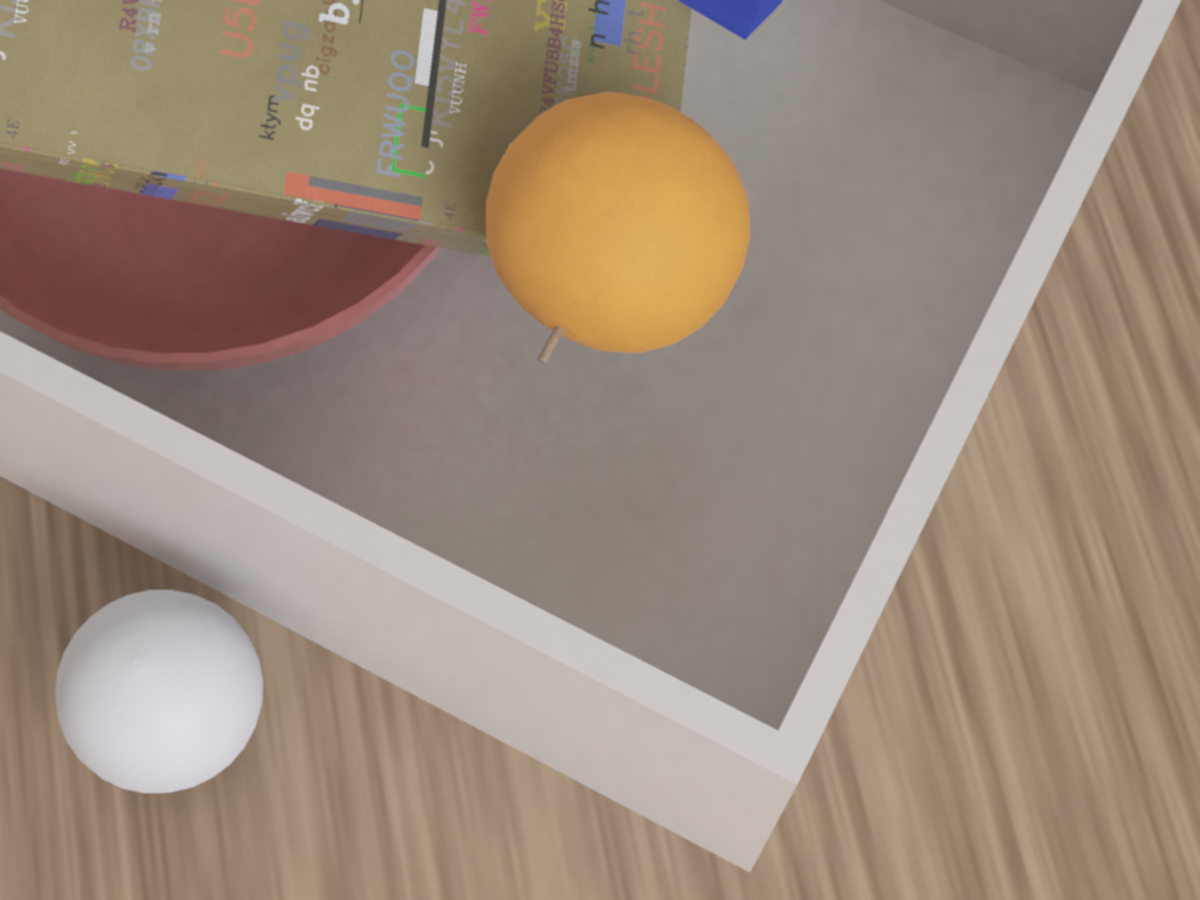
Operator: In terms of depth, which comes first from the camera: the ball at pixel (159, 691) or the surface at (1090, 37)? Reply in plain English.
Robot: The ball at pixel (159, 691) is closer to the camera.
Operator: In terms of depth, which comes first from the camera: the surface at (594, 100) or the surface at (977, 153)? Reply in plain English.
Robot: The surface at (594, 100) is closer to the camera.
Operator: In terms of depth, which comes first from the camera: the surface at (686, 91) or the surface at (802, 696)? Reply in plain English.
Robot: The surface at (802, 696) is closer to the camera.
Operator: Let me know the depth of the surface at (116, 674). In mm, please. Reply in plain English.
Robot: The surface at (116, 674) sits about 484 mm away.
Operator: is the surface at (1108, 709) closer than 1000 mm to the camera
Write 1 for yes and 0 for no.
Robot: 1
